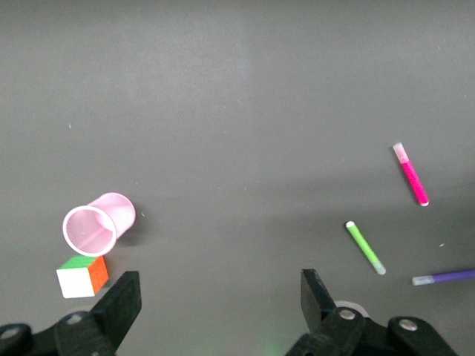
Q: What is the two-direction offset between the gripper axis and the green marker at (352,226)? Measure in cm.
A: It's 22.3 centimetres right and 5.7 centimetres down in the gripper's frame.
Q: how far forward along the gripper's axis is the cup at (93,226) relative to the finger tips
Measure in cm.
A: 35.3 centimetres ahead.
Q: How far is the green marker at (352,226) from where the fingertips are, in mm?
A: Approximately 441 millimetres.
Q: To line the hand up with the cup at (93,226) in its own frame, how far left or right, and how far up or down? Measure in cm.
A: In the end effector's frame, pointing the fingers straight at the cup at (93,226) calls for a shift of 25.7 centimetres left and 5.2 centimetres down.
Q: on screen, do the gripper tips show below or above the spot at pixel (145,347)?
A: In the image, the gripper tips are above the spot at pixel (145,347).
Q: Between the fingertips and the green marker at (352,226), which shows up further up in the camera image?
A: The green marker at (352,226) is further up in the camera image.
